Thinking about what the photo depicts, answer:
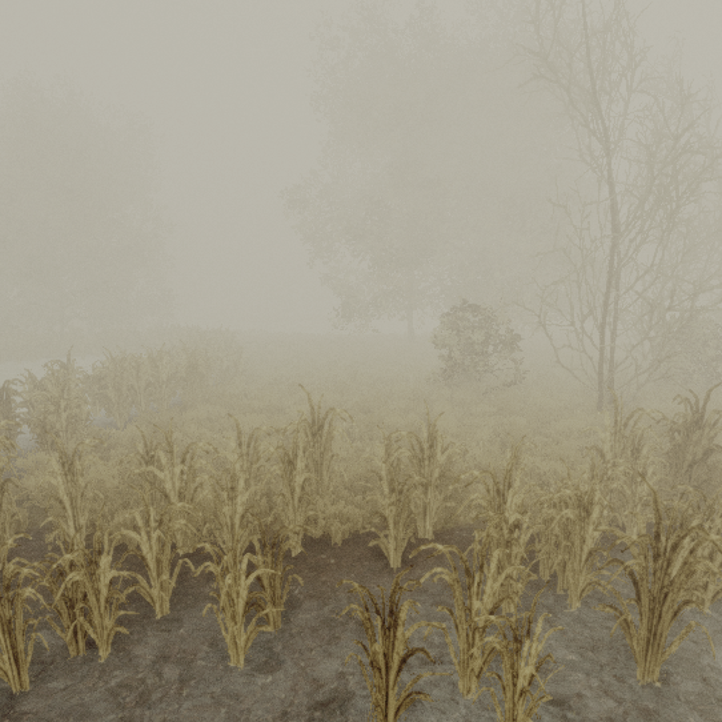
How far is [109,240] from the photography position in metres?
30.9

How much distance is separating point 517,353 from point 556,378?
22.6ft

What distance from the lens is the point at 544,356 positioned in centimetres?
2030

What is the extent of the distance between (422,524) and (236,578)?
2.95 metres

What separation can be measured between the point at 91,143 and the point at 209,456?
32308mm

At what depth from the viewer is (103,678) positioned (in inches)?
145

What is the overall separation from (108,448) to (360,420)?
5.79 meters

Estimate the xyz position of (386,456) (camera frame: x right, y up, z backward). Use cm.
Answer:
(36, -136, -598)

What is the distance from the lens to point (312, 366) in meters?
18.3

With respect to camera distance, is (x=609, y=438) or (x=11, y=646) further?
(x=609, y=438)

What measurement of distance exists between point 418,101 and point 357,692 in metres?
24.5

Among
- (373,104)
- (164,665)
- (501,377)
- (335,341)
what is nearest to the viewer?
(164,665)

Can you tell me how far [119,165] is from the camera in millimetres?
31610

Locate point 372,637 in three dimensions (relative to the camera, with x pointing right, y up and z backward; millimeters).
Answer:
(82, -2099, -3152)

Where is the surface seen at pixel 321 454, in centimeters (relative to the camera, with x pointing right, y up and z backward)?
(-59, -140, -620)

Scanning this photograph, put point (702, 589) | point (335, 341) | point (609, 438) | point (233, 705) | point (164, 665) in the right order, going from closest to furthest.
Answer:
point (233, 705) < point (164, 665) < point (702, 589) < point (609, 438) < point (335, 341)

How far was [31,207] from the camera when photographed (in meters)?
27.3

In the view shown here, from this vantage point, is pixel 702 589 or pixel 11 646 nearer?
pixel 11 646

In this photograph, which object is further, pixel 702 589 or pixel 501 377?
pixel 501 377

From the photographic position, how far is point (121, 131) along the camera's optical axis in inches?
1295

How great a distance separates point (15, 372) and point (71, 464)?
2104cm

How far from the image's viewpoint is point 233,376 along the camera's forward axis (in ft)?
53.0

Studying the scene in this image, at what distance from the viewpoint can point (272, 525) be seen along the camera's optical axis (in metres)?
6.22
